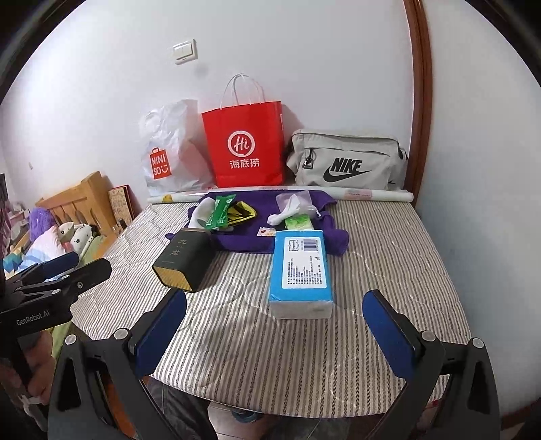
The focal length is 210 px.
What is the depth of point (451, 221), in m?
0.455
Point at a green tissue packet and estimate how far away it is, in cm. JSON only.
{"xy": [216, 220], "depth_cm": 44.8}
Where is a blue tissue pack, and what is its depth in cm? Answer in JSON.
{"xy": [299, 289], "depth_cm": 28.1}
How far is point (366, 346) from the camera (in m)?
0.253
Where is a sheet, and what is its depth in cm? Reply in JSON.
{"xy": [230, 353], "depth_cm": 26.5}
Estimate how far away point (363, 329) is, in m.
0.276
